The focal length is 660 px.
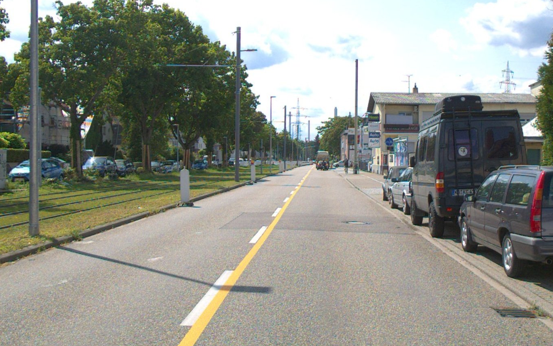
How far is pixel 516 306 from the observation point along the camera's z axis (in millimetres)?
6944

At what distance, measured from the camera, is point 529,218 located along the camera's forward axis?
26.1 feet

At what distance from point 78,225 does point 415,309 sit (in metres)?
9.98

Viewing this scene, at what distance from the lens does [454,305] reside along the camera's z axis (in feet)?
22.4

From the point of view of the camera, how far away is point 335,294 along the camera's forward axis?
7359 millimetres

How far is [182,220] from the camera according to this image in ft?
53.5

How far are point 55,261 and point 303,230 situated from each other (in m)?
5.47

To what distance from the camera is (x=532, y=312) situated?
6664mm

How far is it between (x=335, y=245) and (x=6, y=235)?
20.4 feet

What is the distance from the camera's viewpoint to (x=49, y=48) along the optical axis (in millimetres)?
38017

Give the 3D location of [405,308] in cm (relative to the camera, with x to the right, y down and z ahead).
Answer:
(131, 132, 665)

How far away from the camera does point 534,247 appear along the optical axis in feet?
25.6

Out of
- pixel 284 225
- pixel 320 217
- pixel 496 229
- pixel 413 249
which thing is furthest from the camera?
pixel 320 217

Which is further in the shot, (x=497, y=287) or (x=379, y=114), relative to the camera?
(x=379, y=114)

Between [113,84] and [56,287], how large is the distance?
38360 millimetres

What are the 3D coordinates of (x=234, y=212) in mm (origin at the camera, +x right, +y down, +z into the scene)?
(-1200, 1060, 18783)

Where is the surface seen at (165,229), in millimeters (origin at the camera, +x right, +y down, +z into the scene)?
(-2367, 1145, 14260)

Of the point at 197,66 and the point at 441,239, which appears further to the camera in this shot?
the point at 197,66

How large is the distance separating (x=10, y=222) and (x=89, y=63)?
24.3 m

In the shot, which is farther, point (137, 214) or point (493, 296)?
point (137, 214)

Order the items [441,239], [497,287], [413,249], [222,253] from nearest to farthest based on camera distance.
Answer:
[497,287]
[222,253]
[413,249]
[441,239]

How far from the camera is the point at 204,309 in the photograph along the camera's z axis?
655 centimetres

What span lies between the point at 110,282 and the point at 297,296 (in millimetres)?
2416
